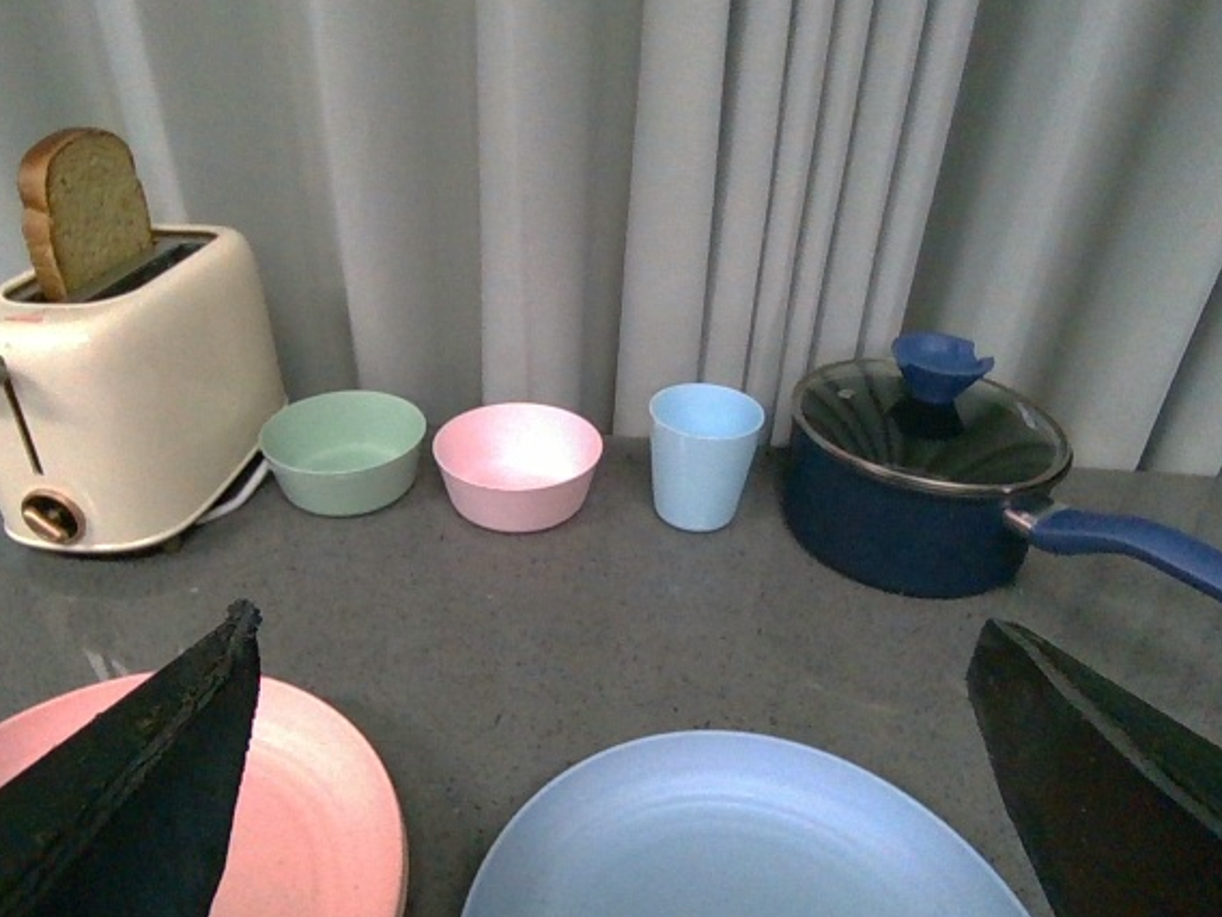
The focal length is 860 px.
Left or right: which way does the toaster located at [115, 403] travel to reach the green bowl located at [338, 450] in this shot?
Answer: right
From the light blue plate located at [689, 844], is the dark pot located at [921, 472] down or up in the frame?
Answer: up
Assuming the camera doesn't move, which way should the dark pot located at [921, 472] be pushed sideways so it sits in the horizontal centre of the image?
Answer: left
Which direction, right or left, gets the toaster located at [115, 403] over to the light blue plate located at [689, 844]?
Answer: right
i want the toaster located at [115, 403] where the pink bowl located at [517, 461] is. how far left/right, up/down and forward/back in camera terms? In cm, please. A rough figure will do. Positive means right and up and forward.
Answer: (23, -3, 15)
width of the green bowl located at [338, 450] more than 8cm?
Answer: Yes
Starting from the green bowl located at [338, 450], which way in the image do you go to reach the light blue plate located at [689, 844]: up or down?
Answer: down
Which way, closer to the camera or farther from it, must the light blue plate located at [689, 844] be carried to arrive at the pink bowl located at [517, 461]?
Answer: farther
